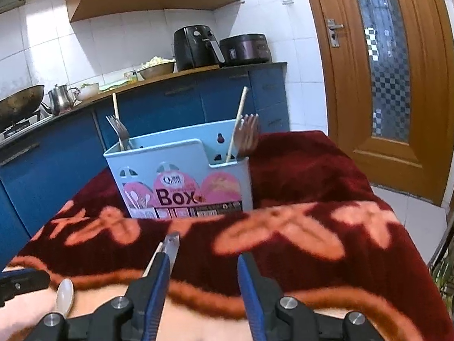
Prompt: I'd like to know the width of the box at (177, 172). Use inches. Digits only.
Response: 4.9

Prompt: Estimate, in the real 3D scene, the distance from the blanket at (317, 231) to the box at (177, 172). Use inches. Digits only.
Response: 7.0

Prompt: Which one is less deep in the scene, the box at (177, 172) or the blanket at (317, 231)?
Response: blanket

